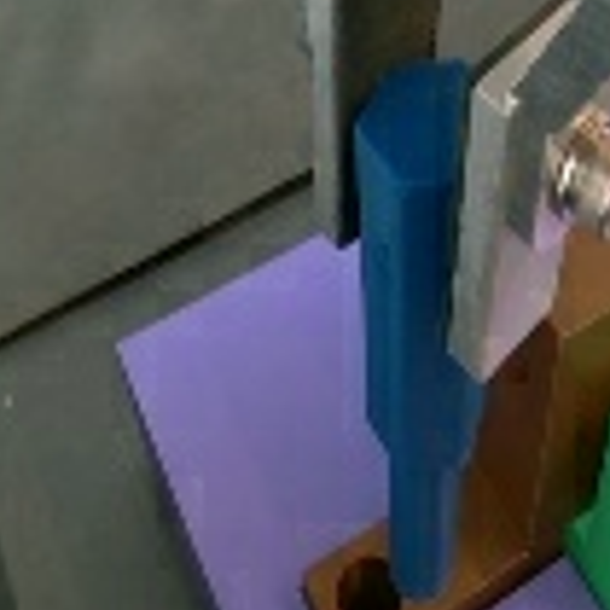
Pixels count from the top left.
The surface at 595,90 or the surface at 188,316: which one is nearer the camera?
Should be the surface at 595,90.
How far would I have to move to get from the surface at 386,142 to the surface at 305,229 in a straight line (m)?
It comes to 0.286 metres.
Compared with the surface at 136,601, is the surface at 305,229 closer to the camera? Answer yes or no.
no
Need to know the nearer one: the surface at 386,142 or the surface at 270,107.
The surface at 386,142 is nearer.
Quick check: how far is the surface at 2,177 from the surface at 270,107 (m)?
0.119 metres or so.
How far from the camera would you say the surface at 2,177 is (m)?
Around 0.397 metres.
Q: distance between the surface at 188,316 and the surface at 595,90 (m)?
Close to 0.236 metres.
